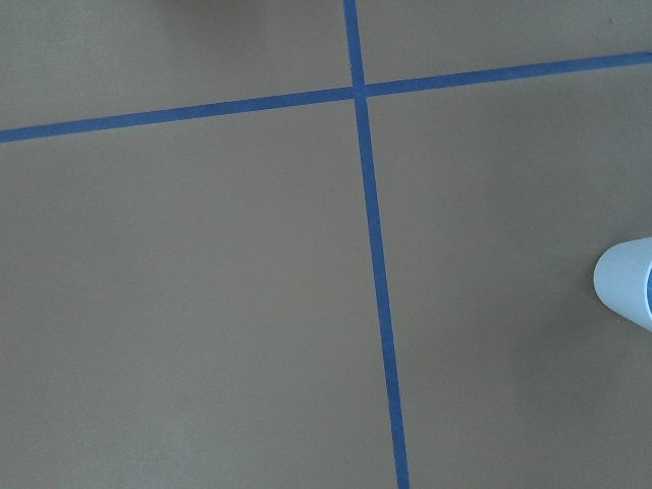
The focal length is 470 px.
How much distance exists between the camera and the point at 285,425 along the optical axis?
0.391 meters

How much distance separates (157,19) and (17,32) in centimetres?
11.8

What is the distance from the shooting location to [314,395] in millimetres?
390

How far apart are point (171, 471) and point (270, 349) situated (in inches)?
5.21

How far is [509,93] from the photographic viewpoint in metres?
0.378

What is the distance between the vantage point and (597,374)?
0.383 m

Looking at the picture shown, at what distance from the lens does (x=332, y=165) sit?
1.261ft

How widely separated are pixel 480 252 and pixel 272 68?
0.224m

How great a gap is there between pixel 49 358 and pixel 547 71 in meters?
0.470

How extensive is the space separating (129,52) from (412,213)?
0.870 ft

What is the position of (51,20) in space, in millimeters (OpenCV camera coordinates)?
(-227, -187, 388)

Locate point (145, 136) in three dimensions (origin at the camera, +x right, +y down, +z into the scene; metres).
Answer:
(-0.149, -0.091, 0.388)

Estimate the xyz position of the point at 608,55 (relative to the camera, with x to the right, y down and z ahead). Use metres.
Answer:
(0.225, -0.153, 0.375)

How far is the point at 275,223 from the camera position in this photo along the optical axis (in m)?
0.387

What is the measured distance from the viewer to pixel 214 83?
15.17 inches

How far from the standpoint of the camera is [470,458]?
38.8 centimetres

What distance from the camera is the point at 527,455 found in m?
0.387

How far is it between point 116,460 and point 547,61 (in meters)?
0.481
